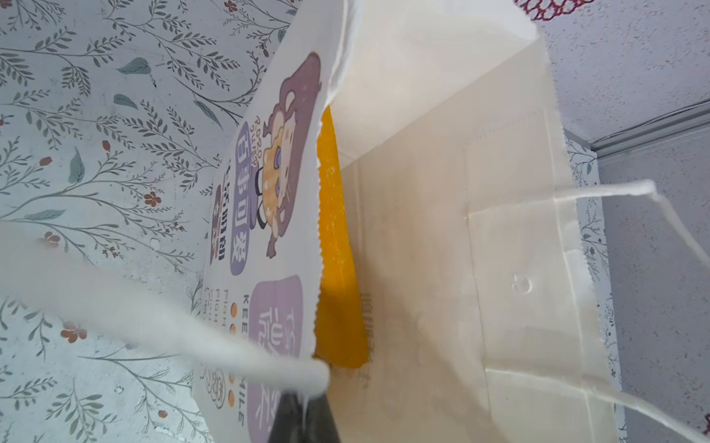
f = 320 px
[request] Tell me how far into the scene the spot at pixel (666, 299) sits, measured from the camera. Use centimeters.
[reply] 71.9 cm
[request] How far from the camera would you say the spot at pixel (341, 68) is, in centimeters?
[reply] 9.7 cm
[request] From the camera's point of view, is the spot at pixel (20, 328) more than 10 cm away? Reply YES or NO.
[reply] YES
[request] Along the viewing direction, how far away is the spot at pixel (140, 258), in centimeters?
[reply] 28.2 cm
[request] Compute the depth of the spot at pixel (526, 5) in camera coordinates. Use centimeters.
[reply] 54.2 cm
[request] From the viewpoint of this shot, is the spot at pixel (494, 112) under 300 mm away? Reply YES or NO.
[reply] YES
